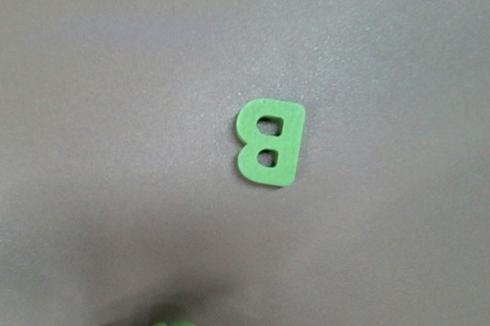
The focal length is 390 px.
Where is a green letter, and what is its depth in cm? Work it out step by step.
Location: (288, 114)
Edge pixels: (261, 182), (273, 99)
Size in pixels = sqrt((273 - 261)^2 + (182 - 99)^2) = 84 px
Real size ≈ 3.1 cm
Distance = focal length * real size / size in pixels = 390 * 3.1 / 84 = 14.4 cm
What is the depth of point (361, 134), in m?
0.15
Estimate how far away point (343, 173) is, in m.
0.15
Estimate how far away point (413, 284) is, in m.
0.16
